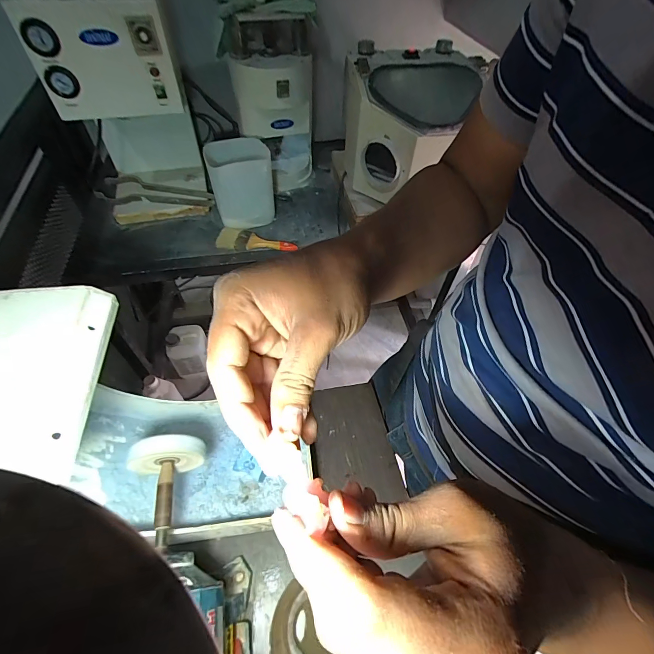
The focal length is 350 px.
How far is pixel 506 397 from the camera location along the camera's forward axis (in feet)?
0.95

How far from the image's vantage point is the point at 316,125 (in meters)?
1.07

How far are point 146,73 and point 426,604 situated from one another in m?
0.90

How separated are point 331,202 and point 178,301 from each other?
0.94m

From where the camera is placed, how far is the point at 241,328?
0.19 meters

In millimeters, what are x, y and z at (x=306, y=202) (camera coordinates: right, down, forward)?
(-61, -362, 1008)

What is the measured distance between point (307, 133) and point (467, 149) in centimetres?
77.8

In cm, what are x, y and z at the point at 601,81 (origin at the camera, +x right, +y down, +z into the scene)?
(16.2, -14.5, 20.5)

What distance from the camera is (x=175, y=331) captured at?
4.276 feet

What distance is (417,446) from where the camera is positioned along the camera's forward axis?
0.45 meters

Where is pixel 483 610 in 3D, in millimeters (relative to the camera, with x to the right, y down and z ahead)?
(55, 100, 122)

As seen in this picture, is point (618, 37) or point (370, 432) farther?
point (370, 432)

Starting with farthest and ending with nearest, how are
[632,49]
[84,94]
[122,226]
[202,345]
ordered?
[202,345]
[122,226]
[84,94]
[632,49]

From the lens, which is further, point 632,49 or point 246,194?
point 246,194

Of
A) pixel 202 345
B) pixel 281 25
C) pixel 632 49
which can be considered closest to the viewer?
pixel 632 49

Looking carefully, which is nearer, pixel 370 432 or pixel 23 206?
pixel 370 432

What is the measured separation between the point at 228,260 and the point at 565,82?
28.49 inches

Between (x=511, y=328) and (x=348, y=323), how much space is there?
0.562ft

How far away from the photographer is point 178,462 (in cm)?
45.7

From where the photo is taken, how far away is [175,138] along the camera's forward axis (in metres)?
0.88

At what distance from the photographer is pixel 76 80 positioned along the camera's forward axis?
2.141ft

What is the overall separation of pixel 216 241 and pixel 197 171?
12.79 inches

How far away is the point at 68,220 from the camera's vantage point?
100.7cm
